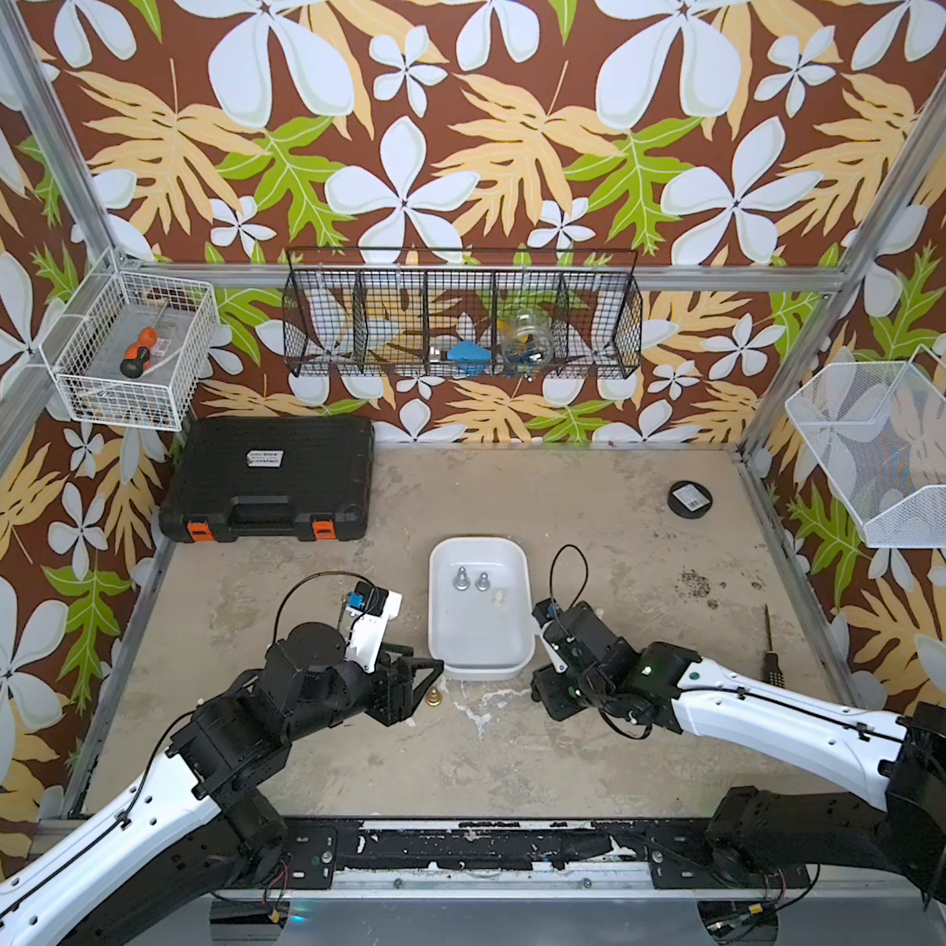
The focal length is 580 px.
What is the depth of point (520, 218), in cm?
89.6
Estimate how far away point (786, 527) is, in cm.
116.4
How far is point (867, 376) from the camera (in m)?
0.926
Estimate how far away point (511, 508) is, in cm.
112.8
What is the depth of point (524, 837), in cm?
77.9
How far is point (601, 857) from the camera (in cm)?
76.5
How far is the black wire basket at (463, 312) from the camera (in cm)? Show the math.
Edge pixels: (462, 376), (464, 249)
True span ≈ 20.8 cm
Span in pixels = √((464 − 462)² + (376 − 249)²) = 127 px
Depth = focal length × true span / span in pixels = 580 × 20.8 / 127 = 95.0 cm
